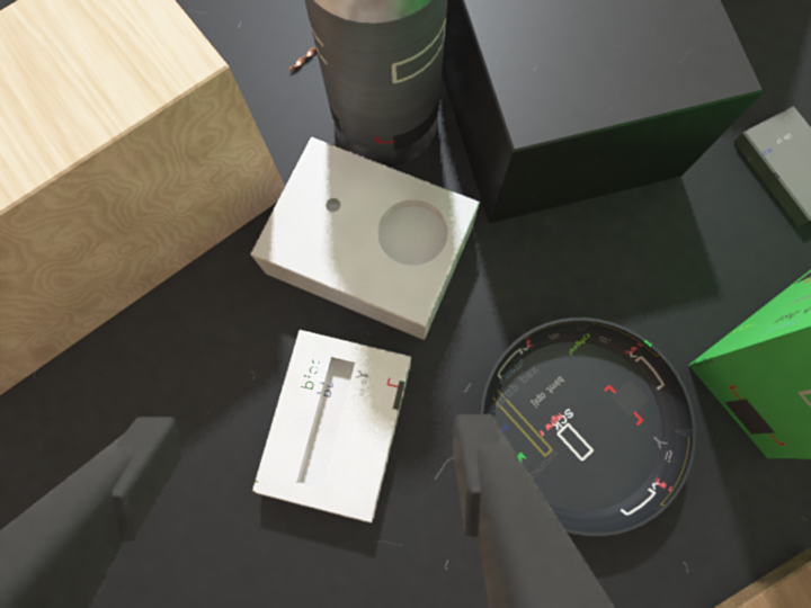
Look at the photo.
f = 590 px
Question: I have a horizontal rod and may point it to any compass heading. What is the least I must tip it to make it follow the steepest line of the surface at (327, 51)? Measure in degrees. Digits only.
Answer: 90

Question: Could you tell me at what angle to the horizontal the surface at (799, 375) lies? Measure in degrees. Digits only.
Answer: 90

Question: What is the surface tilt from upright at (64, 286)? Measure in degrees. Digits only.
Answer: 0

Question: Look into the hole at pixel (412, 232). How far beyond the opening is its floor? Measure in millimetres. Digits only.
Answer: 7

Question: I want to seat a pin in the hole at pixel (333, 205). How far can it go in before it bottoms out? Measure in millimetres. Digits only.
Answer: 5

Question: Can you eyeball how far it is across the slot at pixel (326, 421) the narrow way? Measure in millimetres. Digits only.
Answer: 11

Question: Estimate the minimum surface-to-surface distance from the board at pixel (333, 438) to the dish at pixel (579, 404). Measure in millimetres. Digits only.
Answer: 32

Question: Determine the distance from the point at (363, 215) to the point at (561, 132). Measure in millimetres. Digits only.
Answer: 86

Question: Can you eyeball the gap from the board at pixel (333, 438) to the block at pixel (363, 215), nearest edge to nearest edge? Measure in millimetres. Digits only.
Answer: 12

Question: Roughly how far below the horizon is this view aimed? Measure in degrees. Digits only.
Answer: 76

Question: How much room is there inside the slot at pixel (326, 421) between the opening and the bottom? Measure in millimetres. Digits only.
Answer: 8

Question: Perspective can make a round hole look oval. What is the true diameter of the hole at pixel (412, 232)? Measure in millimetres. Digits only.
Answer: 29

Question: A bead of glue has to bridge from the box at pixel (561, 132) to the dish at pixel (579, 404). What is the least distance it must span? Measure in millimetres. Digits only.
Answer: 55

